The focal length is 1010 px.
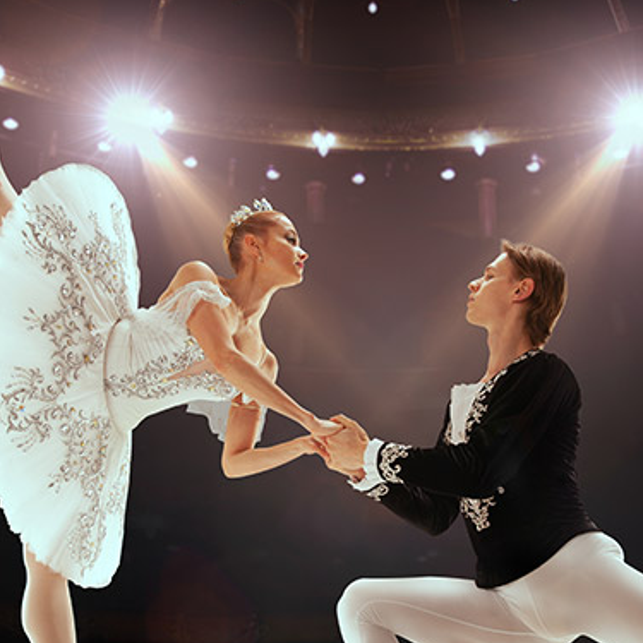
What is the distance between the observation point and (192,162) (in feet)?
28.5

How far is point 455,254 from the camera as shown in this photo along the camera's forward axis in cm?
919

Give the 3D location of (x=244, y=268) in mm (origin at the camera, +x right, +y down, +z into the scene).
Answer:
(-231, -159, 3052)

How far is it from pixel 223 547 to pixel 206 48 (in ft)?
14.0

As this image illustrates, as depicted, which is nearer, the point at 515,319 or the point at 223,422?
the point at 515,319

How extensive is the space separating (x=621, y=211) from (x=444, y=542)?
128 inches

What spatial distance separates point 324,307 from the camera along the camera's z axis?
30.3 ft

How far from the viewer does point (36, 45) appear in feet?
27.0

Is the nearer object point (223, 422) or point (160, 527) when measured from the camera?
point (223, 422)

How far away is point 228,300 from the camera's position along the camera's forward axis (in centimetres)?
281

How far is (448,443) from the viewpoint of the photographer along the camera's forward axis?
2.54 m

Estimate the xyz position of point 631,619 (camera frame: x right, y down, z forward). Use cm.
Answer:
(65, 63, 206)

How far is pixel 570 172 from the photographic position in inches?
346

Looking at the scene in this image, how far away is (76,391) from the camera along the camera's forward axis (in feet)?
8.97

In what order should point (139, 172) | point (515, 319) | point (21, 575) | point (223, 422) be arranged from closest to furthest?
point (515, 319) < point (223, 422) < point (21, 575) < point (139, 172)

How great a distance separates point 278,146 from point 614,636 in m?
7.25

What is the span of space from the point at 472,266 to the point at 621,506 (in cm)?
253

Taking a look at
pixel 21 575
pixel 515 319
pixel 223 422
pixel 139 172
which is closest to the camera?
pixel 515 319

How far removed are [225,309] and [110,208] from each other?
1.69 feet

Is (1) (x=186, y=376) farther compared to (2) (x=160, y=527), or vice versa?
(2) (x=160, y=527)

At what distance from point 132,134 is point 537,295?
250 inches

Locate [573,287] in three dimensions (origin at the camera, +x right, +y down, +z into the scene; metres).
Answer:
(2.21, -0.30, 8.78)

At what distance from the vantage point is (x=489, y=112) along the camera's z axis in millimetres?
8829
